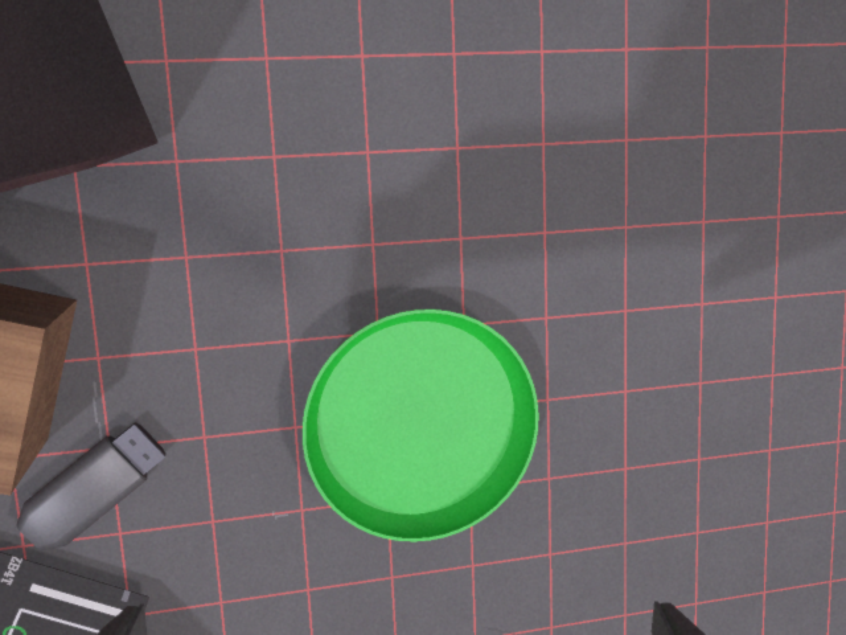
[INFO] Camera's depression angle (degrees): 74 degrees
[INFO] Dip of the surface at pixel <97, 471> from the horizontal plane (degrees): 1 degree
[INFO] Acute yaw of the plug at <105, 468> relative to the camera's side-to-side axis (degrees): 38 degrees
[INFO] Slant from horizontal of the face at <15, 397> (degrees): 0 degrees
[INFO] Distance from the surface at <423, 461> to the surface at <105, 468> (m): 0.101 metres
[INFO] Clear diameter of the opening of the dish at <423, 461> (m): 0.076 metres
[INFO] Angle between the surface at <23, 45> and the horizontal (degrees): 71 degrees
